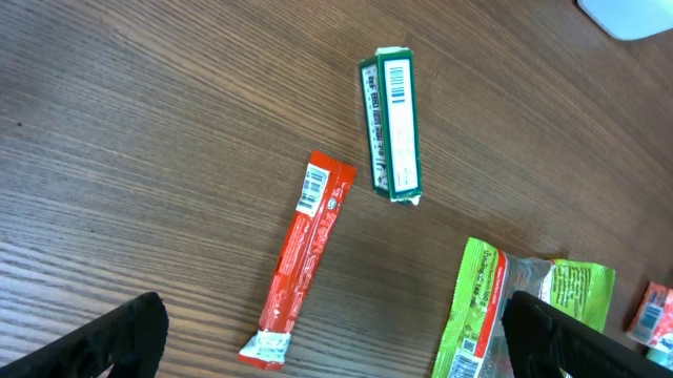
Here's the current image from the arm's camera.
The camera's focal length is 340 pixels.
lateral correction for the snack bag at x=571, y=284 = right
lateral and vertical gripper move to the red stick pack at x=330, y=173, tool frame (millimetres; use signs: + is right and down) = [-5, 22]
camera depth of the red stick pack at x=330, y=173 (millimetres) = 238
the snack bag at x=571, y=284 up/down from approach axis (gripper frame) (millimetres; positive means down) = 159
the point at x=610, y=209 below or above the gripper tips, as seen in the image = above
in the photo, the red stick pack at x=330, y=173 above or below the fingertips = above
